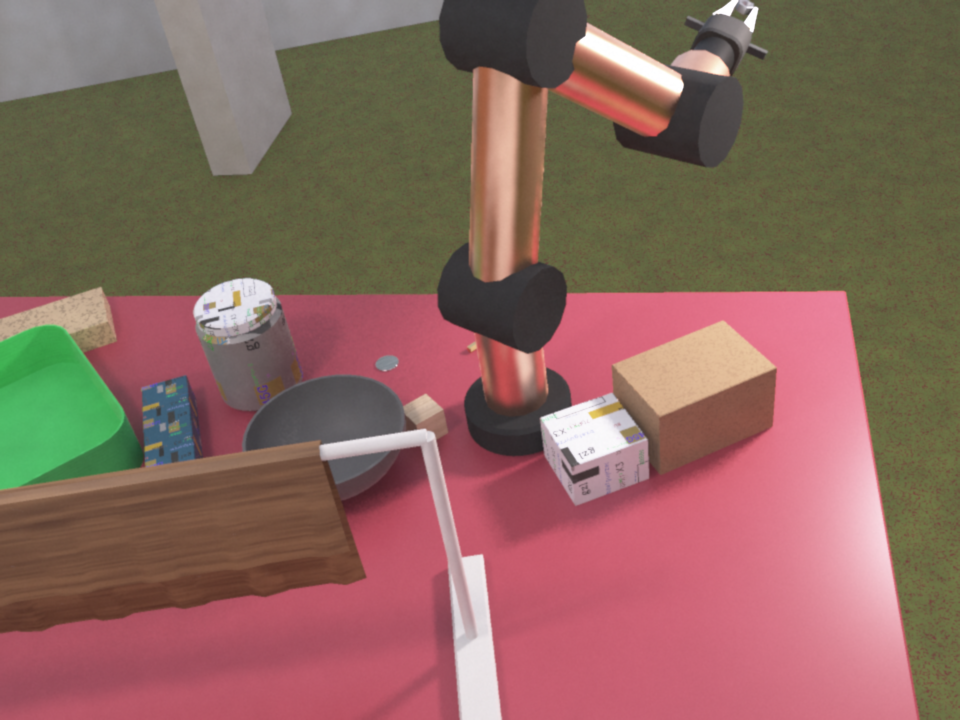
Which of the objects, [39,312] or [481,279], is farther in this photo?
[39,312]

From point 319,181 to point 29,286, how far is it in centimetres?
86.8

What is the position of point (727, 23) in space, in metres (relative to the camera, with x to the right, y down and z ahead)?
(0.241, -0.328, 0.985)

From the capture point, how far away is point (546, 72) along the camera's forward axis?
76.9 centimetres

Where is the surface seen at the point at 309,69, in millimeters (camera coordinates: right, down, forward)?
(-627, -1068, 3715)

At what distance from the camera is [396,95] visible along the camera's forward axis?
344.0cm

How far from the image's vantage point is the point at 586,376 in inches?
40.66

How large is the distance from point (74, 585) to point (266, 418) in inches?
11.97

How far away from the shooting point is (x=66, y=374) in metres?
1.15

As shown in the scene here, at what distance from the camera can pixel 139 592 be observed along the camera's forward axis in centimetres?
74.9

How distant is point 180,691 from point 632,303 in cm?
60.8

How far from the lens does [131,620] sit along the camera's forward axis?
866mm

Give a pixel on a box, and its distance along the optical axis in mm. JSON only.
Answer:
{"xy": [696, 394], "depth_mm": 884}

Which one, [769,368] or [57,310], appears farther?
[57,310]

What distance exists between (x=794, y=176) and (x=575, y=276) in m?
0.71

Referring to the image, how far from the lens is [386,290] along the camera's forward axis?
8.360ft

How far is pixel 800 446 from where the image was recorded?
0.92 m
